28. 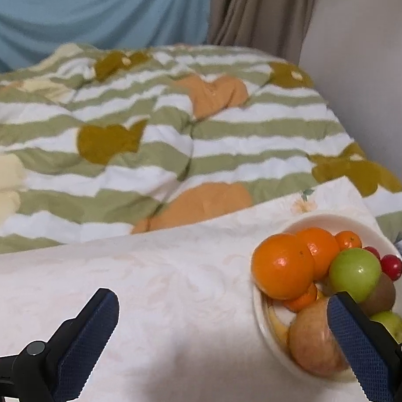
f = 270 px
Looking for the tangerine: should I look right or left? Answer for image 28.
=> right
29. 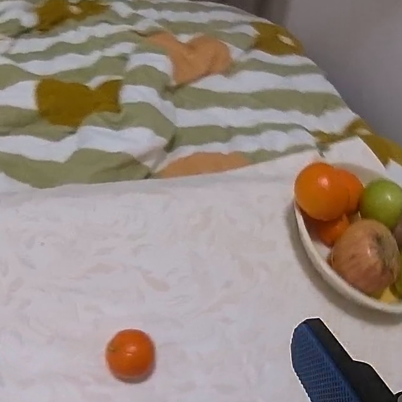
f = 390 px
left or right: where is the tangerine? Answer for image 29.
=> left
